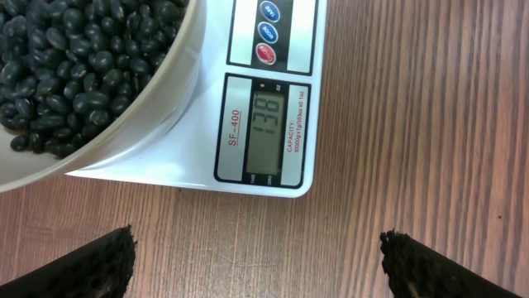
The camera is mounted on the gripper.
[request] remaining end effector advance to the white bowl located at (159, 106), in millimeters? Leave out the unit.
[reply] 28
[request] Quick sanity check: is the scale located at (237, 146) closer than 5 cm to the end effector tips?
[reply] No
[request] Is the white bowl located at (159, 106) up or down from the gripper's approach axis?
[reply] up
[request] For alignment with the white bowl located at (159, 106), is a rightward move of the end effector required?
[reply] No
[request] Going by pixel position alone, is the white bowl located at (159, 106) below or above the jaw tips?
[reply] Above
